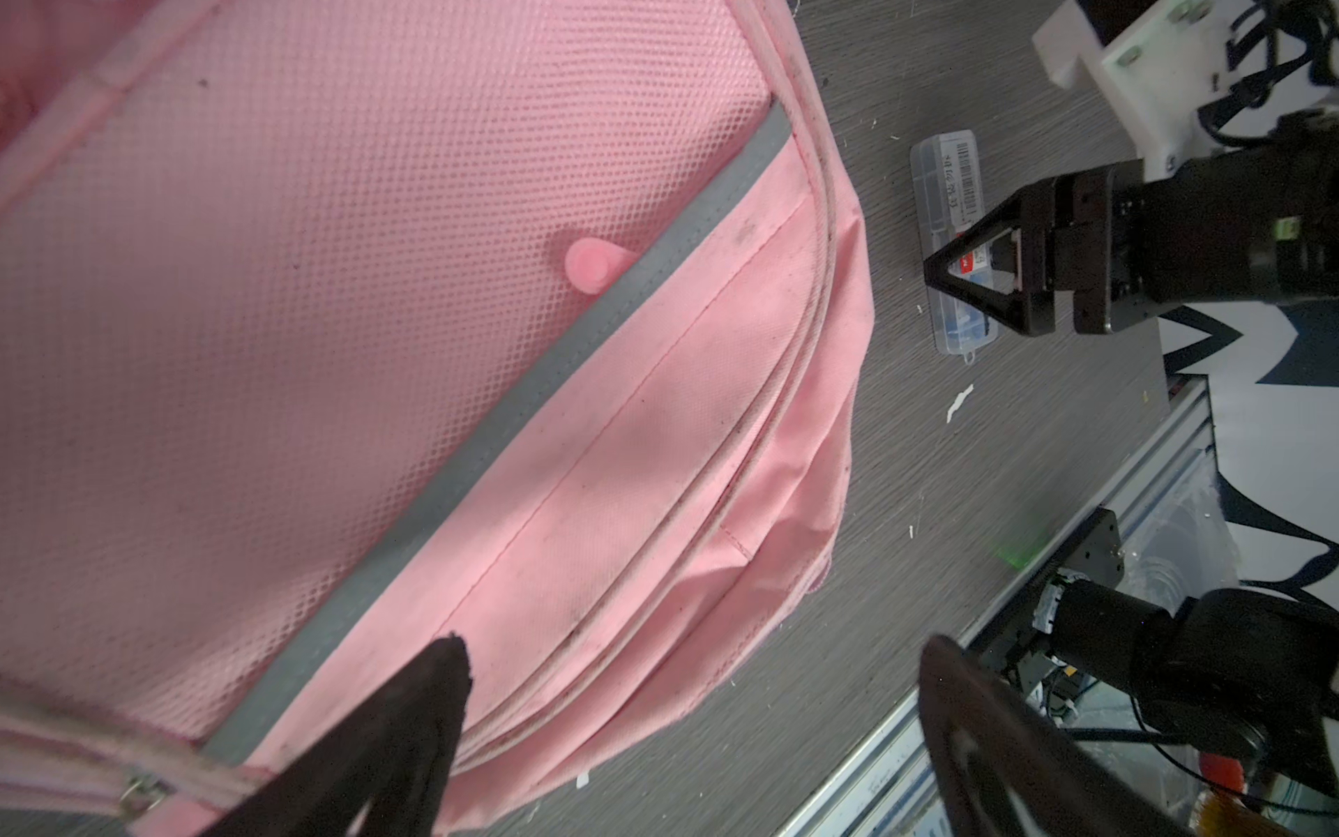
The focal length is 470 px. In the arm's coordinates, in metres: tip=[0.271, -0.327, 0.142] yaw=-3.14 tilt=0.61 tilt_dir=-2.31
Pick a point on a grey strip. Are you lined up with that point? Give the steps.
Grey strip: at (239, 736)
Where the gripper would land, going straight down: (607, 580)
Error right in the image: about -0.086 m
Error up in the image: about -0.023 m
Image right, in the arm's axes = (cos(yaw), sin(yaw)) = (cos(-3.14), sin(-3.14)) = (-1.000, -0.002)
Image up, in the arm's axes = (-sin(yaw), cos(yaw)) = (0.002, -1.000)
Move = error right * image right + error up * image up = -0.086 * (-1.000, -0.002) + (-0.023) * (0.002, -1.000) = (0.086, 0.023) m
Goal = tip + move = (0.271, -0.327) + (0.086, 0.023) = (0.357, -0.304) m
Length of the move = sqrt(0.086^2 + 0.023^2) = 0.089 m
Lined up (within 0.02 m)? 0.089 >= 0.02, so no
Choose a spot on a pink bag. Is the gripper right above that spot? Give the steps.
Pink bag: at (439, 312)
Where the gripper would land, going straight down: (607, 580)
Error right in the image: about -0.043 m
Error up in the image: about 0.071 m
Image right, in the arm's axes = (cos(yaw), sin(yaw)) = (cos(-3.14), sin(-3.14)) = (-1.000, -0.002)
Image up, in the arm's axes = (-sin(yaw), cos(yaw)) = (0.002, -1.000)
Move = error right * image right + error up * image up = -0.043 * (-1.000, -0.002) + 0.071 * (0.002, -1.000) = (0.043, -0.071) m
Goal = tip + move = (0.271, -0.327) + (0.043, -0.071) = (0.314, -0.398) m
Length of the move = sqrt(0.043^2 + (-0.071)^2) = 0.083 m
Lined up (within 0.02 m)? 0.083 >= 0.02, so no
